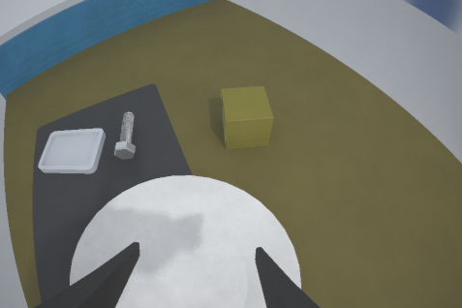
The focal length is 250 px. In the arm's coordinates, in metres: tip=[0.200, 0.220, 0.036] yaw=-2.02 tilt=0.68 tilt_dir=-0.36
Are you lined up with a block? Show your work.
Block: at (246, 117)
Where the gripper would land if lowered vertically: (210, 273)
Error right in the image ≈ 0.038 m
Error up in the image ≈ 0.156 m
Image right, in the arm's axes = (cos(yaw), sin(yaw)) = (cos(-2.02), sin(-2.02)) = (-0.434, -0.901)
Image up, in the arm's axes = (-sin(yaw), cos(yaw)) = (0.901, -0.434)
Move = error right × image right + error up × image up = 0.038 × (-0.434, -0.901) + 0.156 × (0.901, -0.434) = (0.124, -0.102) m
Target = tip + move = (0.200, 0.220) + (0.124, -0.102) = (0.324, 0.118) m
Length of the move = √(0.124² + (-0.102)²) = 0.161 m
Lined up (within 0.02 m)? 0.161 ≥ 0.02, so no
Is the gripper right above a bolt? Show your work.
Bolt: at (125, 144)
Where the gripper would land if lowered vertically: (210, 273)
Error right in the image ≈ -0.107 m
Error up in the image ≈ 0.141 m
Image right, in the arm's axes = (cos(yaw), sin(yaw)) = (cos(-2.02), sin(-2.02)) = (-0.434, -0.901)
Image up, in the arm's axes = (-sin(yaw), cos(yaw)) = (0.901, -0.434)
Move = error right × image right + error up × image up = -0.107 × (-0.434, -0.901) + 0.141 × (0.901, -0.434) = (0.173, 0.035) m
Target = tip + move = (0.200, 0.220) + (0.173, 0.035) = (0.373, 0.255) m
Length of the move = √(0.173² + 0.035²) = 0.177 m
Lined up (within 0.02 m)? 0.177 ≥ 0.02, so no
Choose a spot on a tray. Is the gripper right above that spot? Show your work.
Tray: at (72, 151)
Where the gripper would land if lowered vertically: (210, 273)
Error right in the image ≈ -0.201 m
Error up in the image ≈ 0.144 m
Image right, in the arm's axes = (cos(yaw), sin(yaw)) = (cos(-2.02), sin(-2.02)) = (-0.434, -0.901)
Image up, in the arm's axes = (-sin(yaw), cos(yaw)) = (0.901, -0.434)
Move = error right × image right + error up × image up = -0.201 × (-0.434, -0.901) + 0.144 × (0.901, -0.434) = (0.217, 0.119) m
Target = tip + move = (0.200, 0.220) + (0.217, 0.119) = (0.417, 0.339) m
Length of the move = √(0.217² + 0.119²) = 0.247 m
Lined up (within 0.02 m)? 0.247 ≥ 0.02, so no
